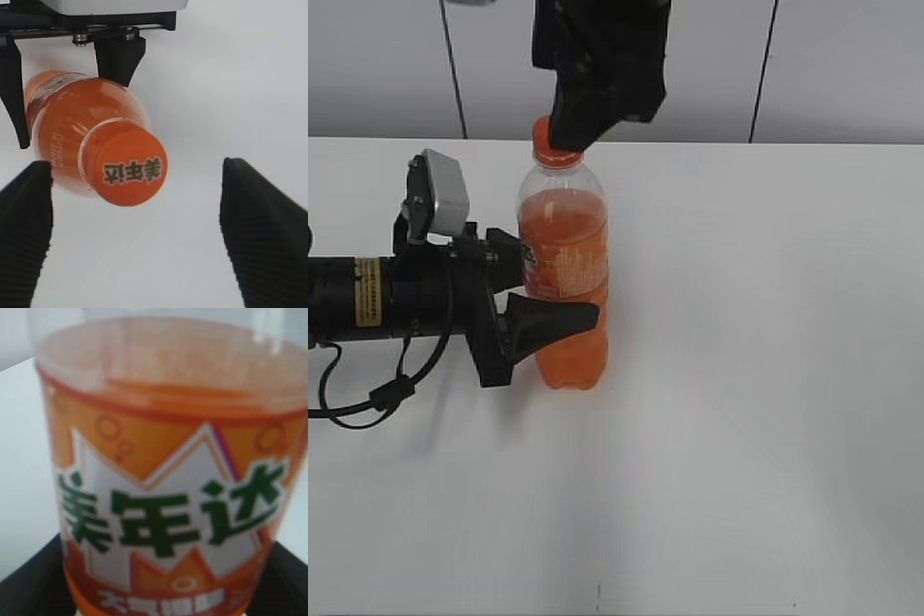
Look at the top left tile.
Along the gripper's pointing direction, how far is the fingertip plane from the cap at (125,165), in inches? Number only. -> 0.5
